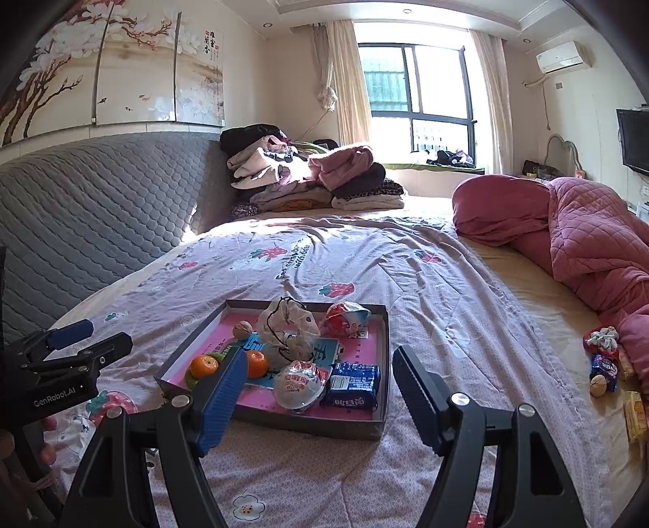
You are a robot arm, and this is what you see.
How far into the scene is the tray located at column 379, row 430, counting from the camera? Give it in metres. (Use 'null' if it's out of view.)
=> 0.210
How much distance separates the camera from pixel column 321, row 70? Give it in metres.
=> 2.032
